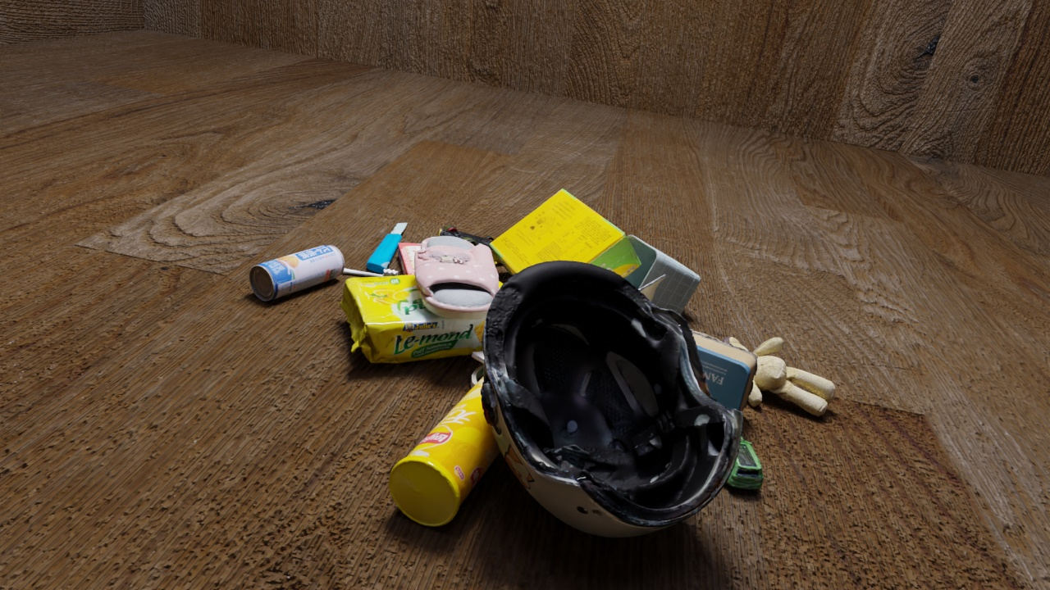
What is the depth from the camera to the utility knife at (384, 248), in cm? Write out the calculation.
Edges: (399, 222), (373, 272)
Actual size parallel to the image plane ≈ 9.6 cm
Size in the image = √((399 - 373)² + (272 - 222)²) = 56 px
Focal length ≈ 750 px
Depth = focal length · actual size / size in the image = 750 · 9.6 / 56 = 128.6 cm
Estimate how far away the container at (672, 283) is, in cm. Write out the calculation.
Edges: (626, 236), (700, 282)
Actual size parallel to the image plane ≈ 13.5 cm
Size in the image = √((700 - 626)² + (282 - 236)²) = 87 px
Depth = focal length · actual size / size in the image = 750 · 13.5 / 87 = 116.4 cm
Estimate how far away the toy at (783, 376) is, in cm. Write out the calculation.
Edges: (751, 388), (835, 388)
Actual size parallel to the image plane ≈ 11.1 cm
Size in the image = 835 - 751 = 84 px
Depth = focal length · actual size / size in the image = 750 · 11.1 / 84 = 99.1 cm
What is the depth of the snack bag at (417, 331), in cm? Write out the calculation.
Edges: (349, 325), (484, 319)
Actual size parallel to the image plane ≈ 18.0 cm
Size in the image = √((484 - 349)² + (325 - 319)²) = 135 px
Depth = focal length · actual size / size in the image = 750 · 18.0 / 135 = 100.0 cm
